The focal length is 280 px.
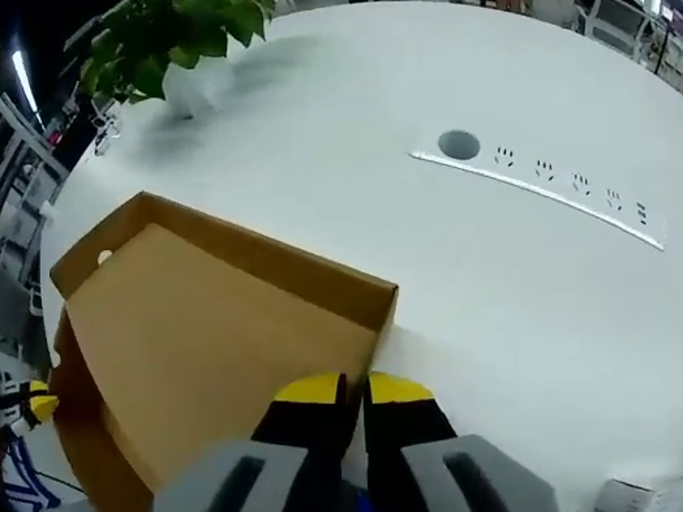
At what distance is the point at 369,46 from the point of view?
0.369 meters

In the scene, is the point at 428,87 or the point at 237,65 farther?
the point at 237,65

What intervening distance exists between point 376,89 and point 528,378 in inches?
13.63

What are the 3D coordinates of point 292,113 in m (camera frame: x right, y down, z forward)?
(-0.065, -0.185, 0.320)

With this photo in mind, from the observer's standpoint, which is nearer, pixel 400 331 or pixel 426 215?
pixel 400 331

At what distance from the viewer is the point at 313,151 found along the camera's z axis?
275mm

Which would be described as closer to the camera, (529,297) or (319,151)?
(529,297)

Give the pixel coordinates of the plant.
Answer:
(175, 24)

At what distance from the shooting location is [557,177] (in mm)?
188

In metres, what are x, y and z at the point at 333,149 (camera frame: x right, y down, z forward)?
(-0.009, -0.111, 0.269)

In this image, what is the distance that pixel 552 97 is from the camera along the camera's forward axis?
0.229m

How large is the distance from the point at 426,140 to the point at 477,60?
21.1 centimetres

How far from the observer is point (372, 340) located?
15.9 centimetres

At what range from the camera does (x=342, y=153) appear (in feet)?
0.864

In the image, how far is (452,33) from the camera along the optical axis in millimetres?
342

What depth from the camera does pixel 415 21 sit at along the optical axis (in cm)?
39.3

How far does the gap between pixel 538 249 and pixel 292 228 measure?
8.14 inches

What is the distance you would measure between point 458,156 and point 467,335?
0.159 meters
